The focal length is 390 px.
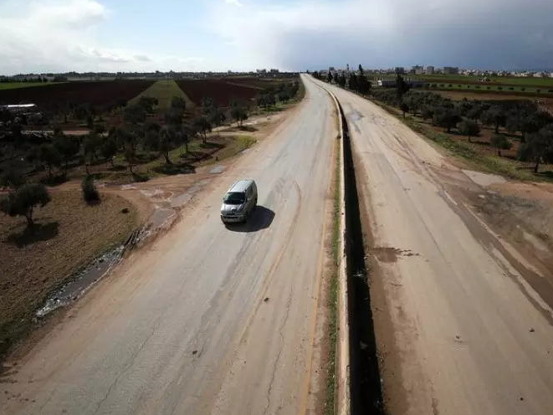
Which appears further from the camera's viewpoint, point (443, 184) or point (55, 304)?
point (443, 184)

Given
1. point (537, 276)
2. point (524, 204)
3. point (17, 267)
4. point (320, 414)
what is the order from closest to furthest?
point (320, 414) < point (537, 276) < point (17, 267) < point (524, 204)

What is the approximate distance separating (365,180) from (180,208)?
14.3 meters

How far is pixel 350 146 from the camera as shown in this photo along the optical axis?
43597 mm

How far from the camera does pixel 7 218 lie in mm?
26741

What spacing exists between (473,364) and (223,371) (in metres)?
7.35

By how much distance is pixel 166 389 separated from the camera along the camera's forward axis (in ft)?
35.6

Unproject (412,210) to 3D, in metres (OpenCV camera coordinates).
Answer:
(8.39, 0.18, 23.29)

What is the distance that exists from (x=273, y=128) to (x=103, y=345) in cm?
4801

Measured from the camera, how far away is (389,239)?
64.0 ft

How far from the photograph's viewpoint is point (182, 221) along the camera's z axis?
23.3m

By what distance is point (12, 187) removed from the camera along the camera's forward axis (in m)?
33.6

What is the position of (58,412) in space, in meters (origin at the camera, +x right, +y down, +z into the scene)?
(-5.62, 5.33, 10.47)

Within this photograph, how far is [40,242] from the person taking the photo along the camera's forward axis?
2220cm

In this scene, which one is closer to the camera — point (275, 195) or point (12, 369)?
point (12, 369)

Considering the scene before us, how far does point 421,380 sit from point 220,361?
5867mm

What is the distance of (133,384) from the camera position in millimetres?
11179

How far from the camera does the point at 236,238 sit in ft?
66.9

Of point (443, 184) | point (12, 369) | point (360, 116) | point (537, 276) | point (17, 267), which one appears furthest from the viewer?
point (360, 116)

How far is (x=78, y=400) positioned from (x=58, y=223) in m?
16.6

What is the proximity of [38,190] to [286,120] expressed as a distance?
44.7 m

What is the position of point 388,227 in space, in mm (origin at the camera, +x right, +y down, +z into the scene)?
(6225, 1129, 20951)
